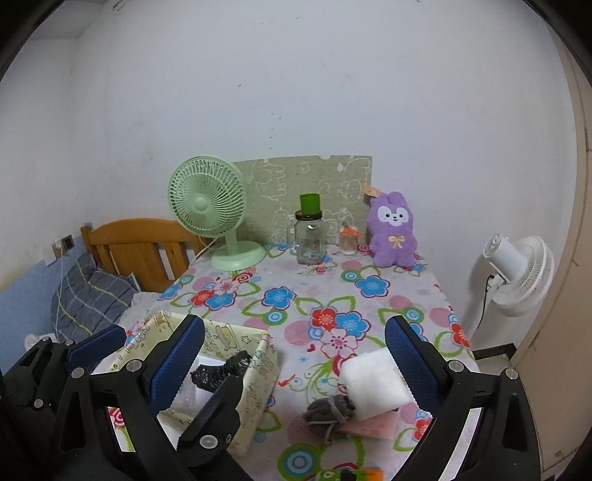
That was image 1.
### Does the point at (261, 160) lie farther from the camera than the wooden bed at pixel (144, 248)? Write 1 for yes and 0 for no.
0

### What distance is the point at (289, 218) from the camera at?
Approx. 72.9cm.

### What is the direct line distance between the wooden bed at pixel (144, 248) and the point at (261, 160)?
Approx. 65.5cm.

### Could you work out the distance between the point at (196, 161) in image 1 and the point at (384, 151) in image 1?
Approx. 50.9cm.

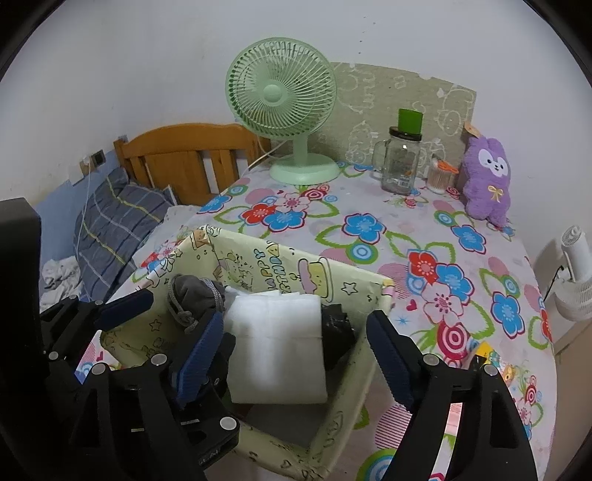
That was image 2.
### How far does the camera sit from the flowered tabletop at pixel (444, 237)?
Approx. 34.3cm.

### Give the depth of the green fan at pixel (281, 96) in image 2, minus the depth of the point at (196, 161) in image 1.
-13.9cm.

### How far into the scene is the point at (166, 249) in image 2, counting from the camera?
Approx. 35.2cm.

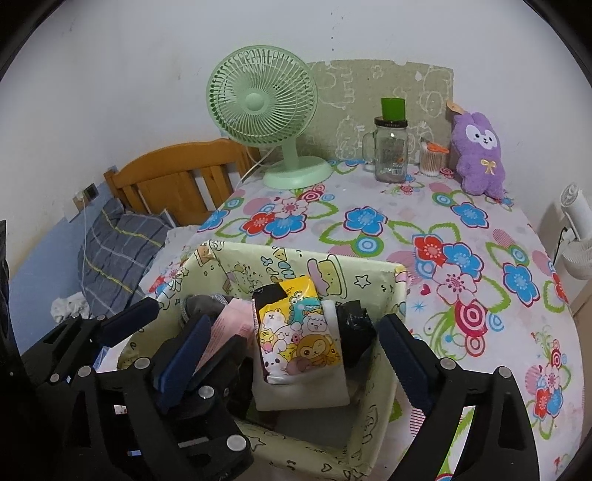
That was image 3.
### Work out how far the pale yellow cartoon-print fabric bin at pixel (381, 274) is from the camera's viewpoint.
Approx. 16.7cm.

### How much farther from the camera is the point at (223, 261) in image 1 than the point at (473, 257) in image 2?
34.3cm.

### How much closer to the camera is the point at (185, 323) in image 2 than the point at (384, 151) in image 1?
40.5cm.

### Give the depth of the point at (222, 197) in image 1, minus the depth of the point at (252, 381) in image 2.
35.4cm.

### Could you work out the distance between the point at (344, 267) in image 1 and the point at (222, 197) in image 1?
Approx. 35.8cm.

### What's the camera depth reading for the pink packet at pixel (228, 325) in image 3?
Approx. 18.0cm.

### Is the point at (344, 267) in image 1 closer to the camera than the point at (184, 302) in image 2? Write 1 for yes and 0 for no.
0

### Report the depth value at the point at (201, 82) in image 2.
Approx. 54.9cm.

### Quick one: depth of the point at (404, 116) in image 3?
Approx. 35.9cm.

